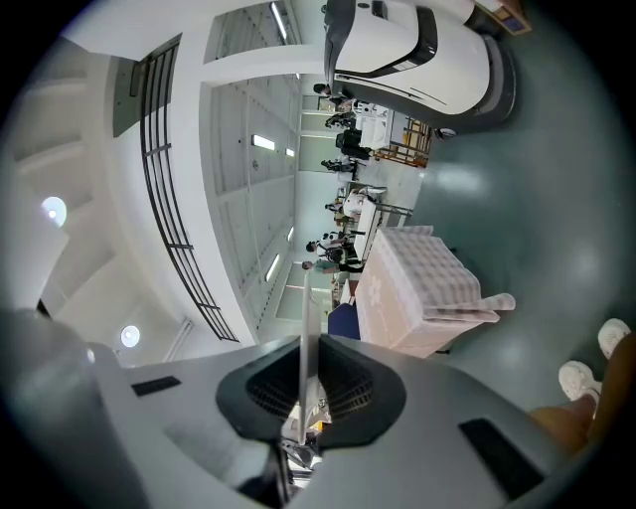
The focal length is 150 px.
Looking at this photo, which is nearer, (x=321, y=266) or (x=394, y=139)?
(x=394, y=139)

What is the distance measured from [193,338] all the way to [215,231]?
3.785 meters

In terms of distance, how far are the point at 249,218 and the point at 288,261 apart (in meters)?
3.394

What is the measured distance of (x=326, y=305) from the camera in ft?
14.681

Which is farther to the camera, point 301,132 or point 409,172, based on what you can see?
point 301,132

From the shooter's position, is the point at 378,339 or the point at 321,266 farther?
the point at 321,266

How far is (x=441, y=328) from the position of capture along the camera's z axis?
1.287 feet

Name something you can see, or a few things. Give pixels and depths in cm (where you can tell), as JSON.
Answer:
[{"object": "pink checked cloth", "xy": [423, 283], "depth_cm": 48.6}, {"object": "thin white plate", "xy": [304, 327]}, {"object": "grey floor", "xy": [537, 200]}, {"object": "large white-and-black machine", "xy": [406, 45]}]

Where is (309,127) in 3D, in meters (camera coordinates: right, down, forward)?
(-0.309, -4.709, 4.339)

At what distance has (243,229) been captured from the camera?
9.316 ft

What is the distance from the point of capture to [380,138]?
1261 millimetres

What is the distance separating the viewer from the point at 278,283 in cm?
553.5

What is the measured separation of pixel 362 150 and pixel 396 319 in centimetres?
356.5

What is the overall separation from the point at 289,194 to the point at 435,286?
19.586 feet

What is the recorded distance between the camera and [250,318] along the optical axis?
137.13 inches

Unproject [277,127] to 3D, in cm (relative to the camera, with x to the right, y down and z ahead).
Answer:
(-117.6, -383.9, 346.1)

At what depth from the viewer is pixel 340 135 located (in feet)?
8.776

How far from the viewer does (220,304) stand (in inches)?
95.31
